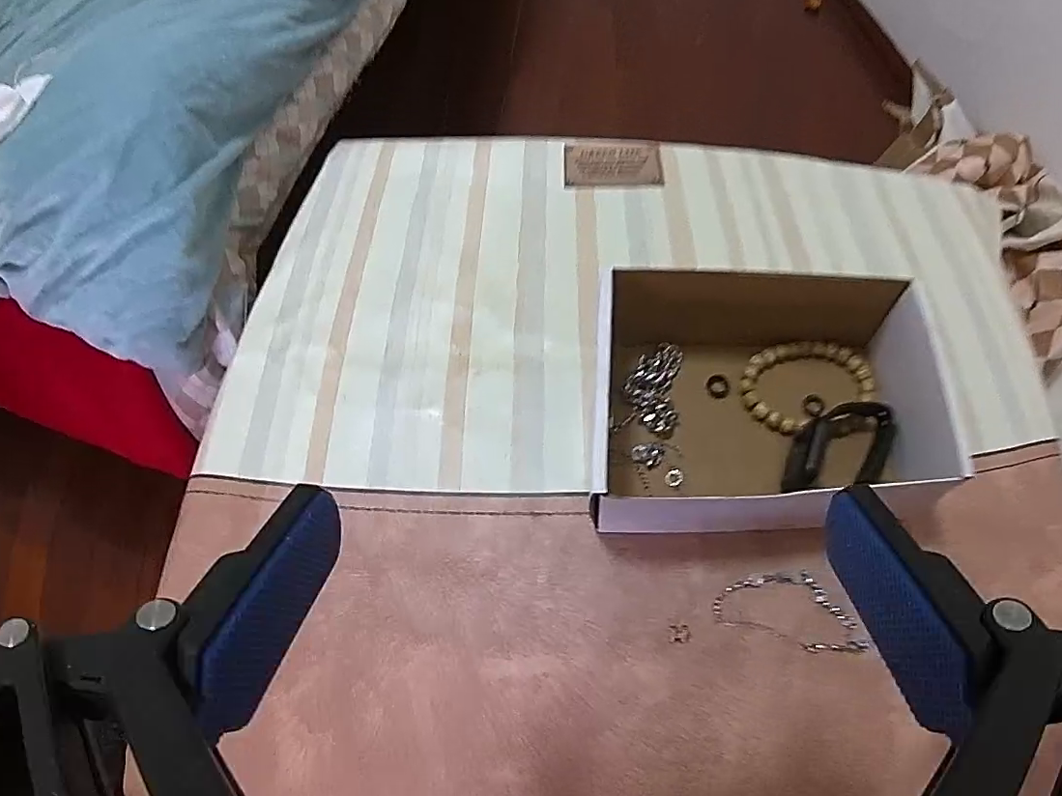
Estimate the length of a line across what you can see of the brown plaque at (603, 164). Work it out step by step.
Actual span ≈ 7.5 cm
Edges: (564, 164), (661, 164)
Span in pixels = 661 - 564 = 97 px
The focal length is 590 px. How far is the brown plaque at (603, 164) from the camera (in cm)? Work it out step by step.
Depth = focal length * actual span / span in pixels = 590 * 7.5 / 97 = 45.6 cm
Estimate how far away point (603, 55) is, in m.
1.343
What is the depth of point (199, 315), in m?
0.380
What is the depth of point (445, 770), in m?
0.222
